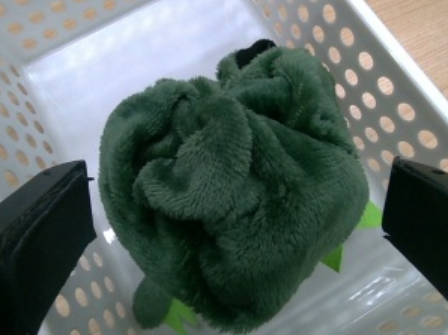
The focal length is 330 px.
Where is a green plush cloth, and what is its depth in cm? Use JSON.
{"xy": [233, 200], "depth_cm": 10.2}
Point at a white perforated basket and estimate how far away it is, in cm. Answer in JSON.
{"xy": [411, 116], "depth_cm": 13.6}
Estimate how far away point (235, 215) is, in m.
0.107
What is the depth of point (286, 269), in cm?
10.5
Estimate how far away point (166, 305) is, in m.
0.160
